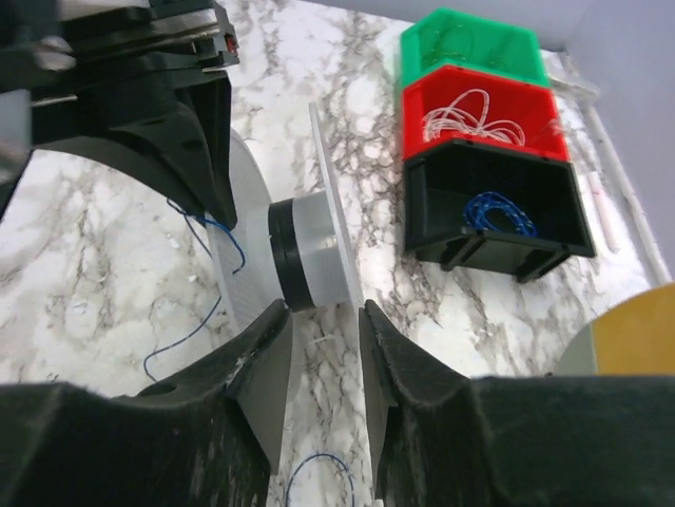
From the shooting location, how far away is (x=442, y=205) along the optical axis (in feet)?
1.61

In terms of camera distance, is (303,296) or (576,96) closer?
(303,296)

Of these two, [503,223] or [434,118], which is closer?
[503,223]

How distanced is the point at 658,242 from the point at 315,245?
51.7cm

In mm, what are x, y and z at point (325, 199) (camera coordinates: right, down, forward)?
(-10, -38, 277)

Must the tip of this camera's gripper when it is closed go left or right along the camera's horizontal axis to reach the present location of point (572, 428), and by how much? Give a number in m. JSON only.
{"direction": "right", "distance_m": 0.024}

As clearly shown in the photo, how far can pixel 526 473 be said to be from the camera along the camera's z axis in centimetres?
2.9

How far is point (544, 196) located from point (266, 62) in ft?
1.29

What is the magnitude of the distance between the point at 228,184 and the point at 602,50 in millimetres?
724

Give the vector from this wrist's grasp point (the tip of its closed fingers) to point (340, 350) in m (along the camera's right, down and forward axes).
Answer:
(0.005, 0.067, 0.234)

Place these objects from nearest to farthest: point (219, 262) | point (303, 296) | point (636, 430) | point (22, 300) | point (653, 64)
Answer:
point (636, 430), point (219, 262), point (303, 296), point (22, 300), point (653, 64)

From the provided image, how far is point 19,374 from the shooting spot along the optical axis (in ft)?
1.05

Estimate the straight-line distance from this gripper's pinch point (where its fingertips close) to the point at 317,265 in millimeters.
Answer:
117

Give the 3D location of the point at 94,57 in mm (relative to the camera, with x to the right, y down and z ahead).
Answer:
(-70, -57, 116)

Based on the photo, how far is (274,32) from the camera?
0.58m

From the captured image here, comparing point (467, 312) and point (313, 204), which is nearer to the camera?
point (313, 204)

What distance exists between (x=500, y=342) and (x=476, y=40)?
0.42 meters

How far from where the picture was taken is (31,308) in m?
0.35

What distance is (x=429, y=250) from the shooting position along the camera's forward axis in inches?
16.66

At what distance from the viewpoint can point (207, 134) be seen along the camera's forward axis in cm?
19.4

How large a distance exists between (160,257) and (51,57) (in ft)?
0.99

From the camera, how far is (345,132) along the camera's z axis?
1.697 feet

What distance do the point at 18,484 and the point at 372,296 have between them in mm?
389

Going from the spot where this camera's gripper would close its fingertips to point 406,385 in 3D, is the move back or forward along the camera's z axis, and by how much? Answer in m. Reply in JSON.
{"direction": "back", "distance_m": 0.075}

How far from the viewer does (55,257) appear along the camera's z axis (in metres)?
0.37

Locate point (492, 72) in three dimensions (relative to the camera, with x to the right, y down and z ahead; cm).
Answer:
(18.6, -22.6, 50.4)

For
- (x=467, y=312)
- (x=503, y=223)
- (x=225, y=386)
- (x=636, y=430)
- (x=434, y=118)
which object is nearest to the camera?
(x=636, y=430)
